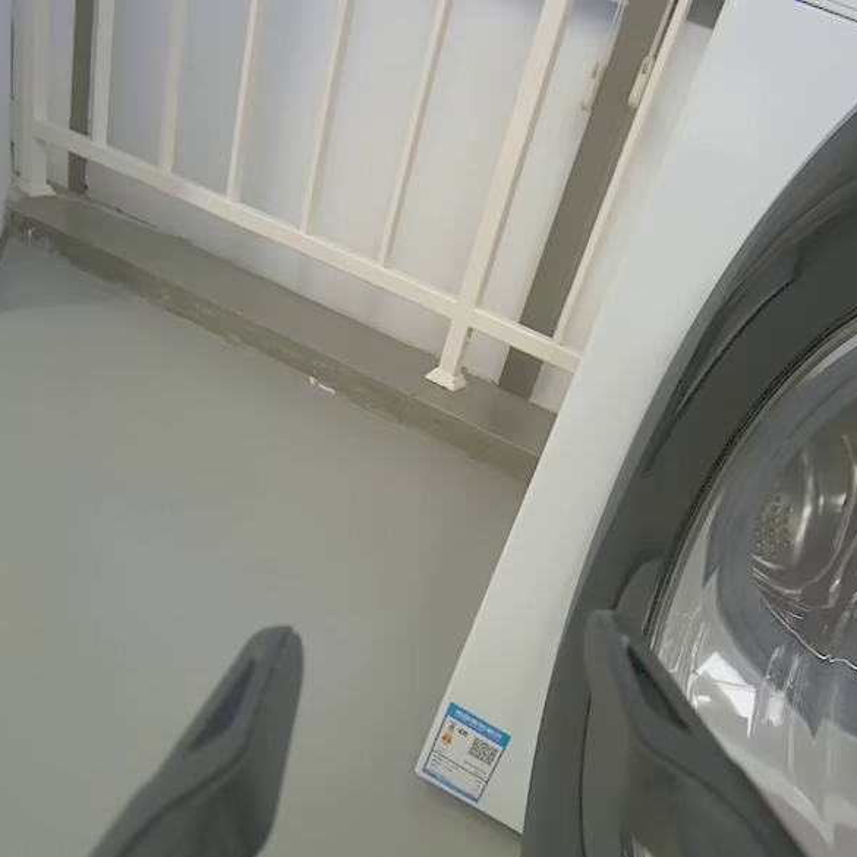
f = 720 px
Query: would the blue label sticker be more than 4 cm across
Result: yes
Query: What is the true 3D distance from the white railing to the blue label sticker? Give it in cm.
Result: 81.1
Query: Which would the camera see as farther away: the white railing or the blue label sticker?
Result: white railing
